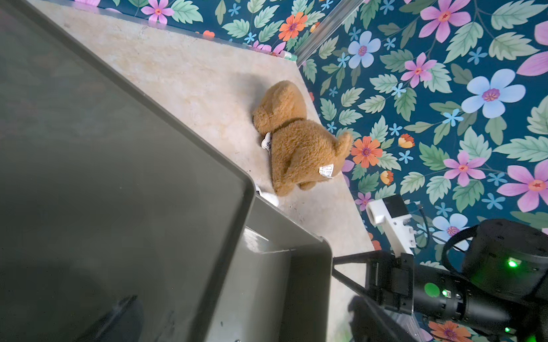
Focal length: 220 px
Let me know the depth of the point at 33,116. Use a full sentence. The point at 33,116 has a depth from the camera of 10.0 cm.
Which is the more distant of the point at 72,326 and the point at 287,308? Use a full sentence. Depth comparison of the point at 72,326 and the point at 287,308: the farther is the point at 287,308.
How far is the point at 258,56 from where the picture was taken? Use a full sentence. From the viewpoint of this photo, the point at 258,56 is 63.5 cm away.
